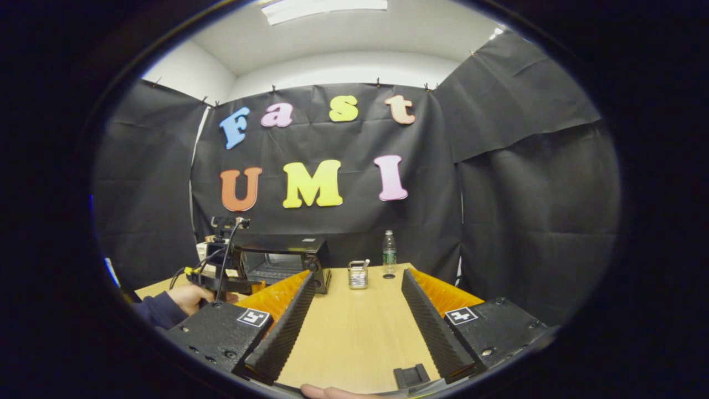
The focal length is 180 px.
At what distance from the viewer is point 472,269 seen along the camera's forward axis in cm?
83.0

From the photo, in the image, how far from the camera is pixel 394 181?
3.323ft

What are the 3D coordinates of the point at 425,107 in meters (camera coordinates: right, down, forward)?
(0.508, -0.804, 1.049)

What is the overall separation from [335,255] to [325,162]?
0.631 meters

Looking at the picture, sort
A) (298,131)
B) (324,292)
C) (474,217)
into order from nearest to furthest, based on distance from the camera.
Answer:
(324,292)
(474,217)
(298,131)

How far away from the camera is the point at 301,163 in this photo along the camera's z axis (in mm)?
1037

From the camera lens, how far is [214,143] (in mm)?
954

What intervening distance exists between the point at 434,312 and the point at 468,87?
1.297m

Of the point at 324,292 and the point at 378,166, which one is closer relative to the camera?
the point at 324,292

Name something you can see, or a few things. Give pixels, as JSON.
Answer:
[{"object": "wire basket", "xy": [358, 275]}, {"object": "water bottle", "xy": [390, 254]}]

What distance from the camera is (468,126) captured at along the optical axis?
81.4cm

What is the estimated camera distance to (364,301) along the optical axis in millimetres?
523

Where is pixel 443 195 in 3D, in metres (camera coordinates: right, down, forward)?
(0.533, -0.059, 0.987)

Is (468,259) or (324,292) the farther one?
(468,259)

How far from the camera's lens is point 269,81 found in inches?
43.85

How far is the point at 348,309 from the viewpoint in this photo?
1.549 feet

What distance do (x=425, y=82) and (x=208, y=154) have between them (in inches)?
76.07

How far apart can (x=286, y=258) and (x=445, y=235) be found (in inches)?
35.92
